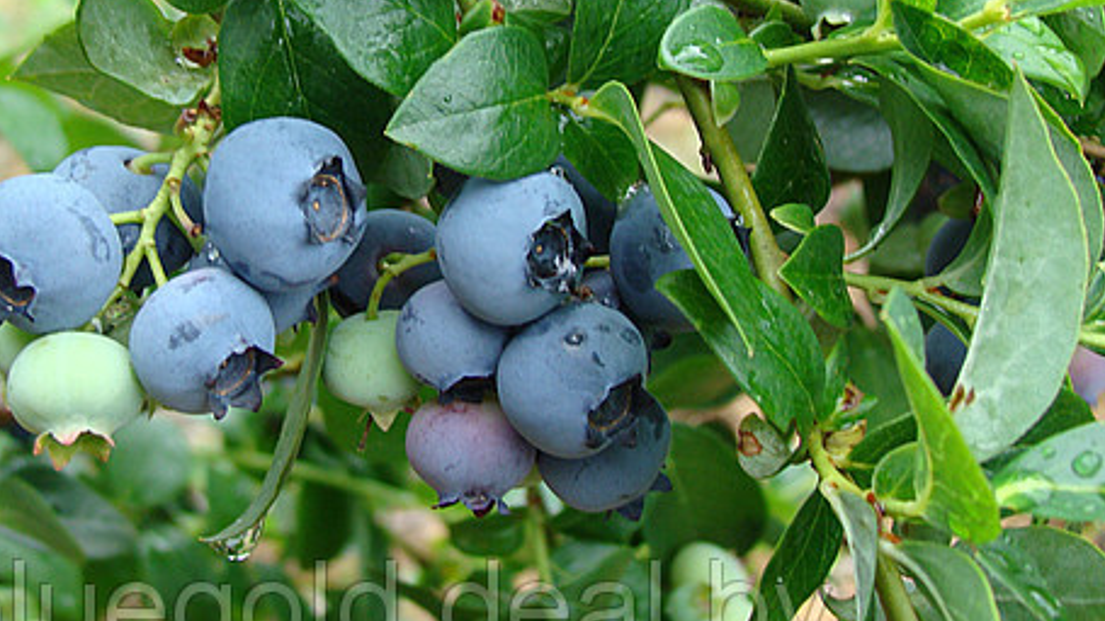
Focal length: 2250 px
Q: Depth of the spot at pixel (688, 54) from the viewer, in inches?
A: about 8.5 in
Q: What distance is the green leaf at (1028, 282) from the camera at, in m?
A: about 0.202 m
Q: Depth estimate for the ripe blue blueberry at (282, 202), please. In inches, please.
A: about 8.4 in
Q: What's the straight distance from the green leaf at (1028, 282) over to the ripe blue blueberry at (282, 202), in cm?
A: about 6.9 cm
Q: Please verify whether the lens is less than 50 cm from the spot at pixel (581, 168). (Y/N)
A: Y
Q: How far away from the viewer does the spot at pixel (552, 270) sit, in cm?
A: about 21.9 cm
